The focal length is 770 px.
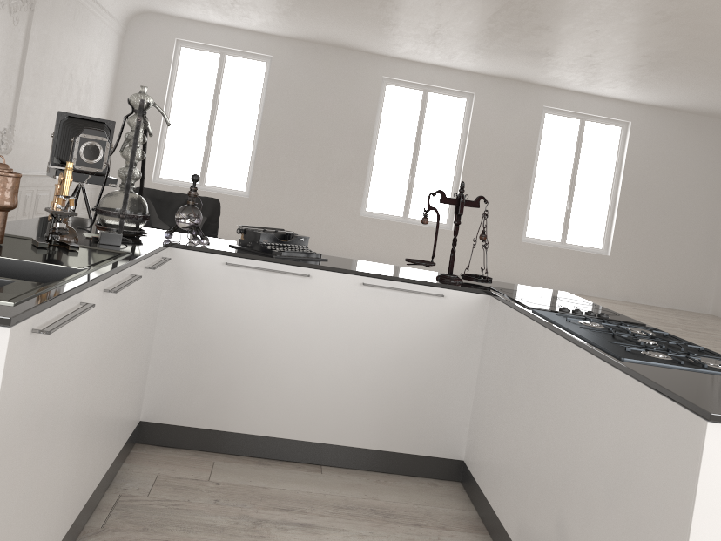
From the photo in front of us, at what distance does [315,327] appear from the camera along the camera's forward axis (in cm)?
349

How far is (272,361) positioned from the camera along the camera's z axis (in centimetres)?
349

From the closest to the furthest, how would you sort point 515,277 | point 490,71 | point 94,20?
1. point 94,20
2. point 490,71
3. point 515,277

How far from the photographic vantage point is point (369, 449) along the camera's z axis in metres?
3.58

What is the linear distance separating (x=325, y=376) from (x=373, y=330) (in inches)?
11.6

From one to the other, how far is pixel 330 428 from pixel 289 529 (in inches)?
27.8

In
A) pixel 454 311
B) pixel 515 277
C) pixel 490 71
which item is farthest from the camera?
pixel 515 277

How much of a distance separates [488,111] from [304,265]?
11.5m

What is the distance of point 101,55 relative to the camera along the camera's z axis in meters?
12.4

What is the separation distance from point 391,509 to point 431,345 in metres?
0.73

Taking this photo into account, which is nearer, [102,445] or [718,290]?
[102,445]

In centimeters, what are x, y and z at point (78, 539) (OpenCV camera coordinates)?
(-89, 85, 259)

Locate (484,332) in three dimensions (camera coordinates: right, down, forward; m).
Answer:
(0.57, 0.28, 3.56)

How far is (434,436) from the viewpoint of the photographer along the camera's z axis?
3.60 meters

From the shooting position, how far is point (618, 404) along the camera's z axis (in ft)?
6.95

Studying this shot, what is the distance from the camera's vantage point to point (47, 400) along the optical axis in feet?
6.25

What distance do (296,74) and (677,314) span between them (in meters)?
8.16

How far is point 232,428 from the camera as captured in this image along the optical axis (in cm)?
351

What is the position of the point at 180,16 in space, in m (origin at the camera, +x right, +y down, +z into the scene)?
(-3.21, -4.51, 13.47)

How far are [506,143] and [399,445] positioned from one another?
11.5 meters

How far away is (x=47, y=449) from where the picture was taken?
1993 mm

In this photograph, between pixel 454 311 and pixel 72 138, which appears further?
pixel 72 138

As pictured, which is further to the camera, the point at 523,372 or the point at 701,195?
the point at 701,195
